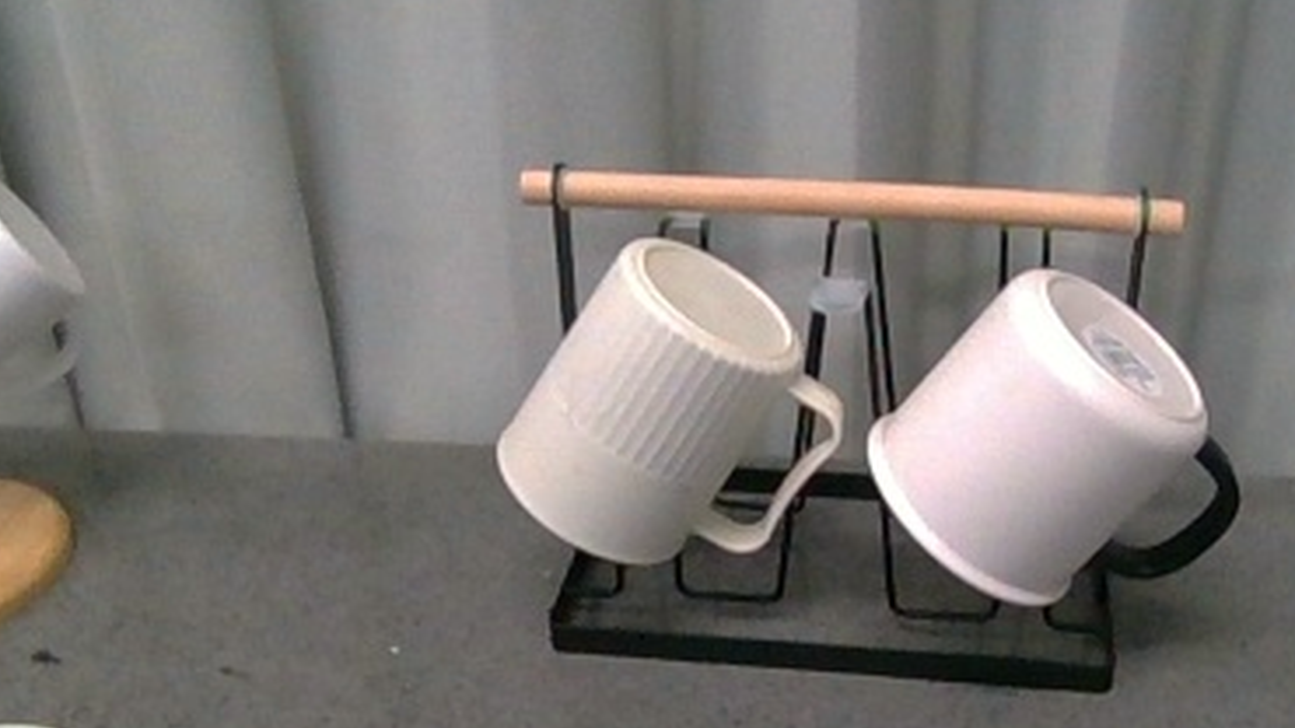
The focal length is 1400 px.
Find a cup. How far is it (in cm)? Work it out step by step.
Pixel: (670, 372)
Opposite edges: (592, 554), (765, 295)
Size in the image = √((765 − 592)² + (554 − 295)²) = 311 px
True size ≈ 11.5 cm
Depth = focal length × true size / size in the image = 1400 × 11.5 / 311 = 51.8 cm
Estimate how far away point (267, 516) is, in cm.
65.0
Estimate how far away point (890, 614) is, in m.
0.579
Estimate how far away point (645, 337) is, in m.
0.472
